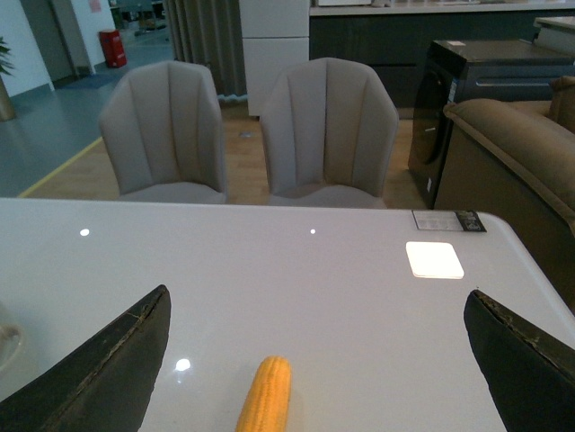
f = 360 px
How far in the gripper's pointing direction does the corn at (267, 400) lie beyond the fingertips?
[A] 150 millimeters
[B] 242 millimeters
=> A
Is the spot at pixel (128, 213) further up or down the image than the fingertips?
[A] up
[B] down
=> A
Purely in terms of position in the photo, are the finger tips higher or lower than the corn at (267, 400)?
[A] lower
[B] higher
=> B
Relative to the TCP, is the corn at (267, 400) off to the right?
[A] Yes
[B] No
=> B
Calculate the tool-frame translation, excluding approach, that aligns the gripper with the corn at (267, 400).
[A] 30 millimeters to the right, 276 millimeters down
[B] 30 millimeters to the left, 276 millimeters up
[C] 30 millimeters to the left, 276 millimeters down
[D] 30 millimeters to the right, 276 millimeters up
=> C
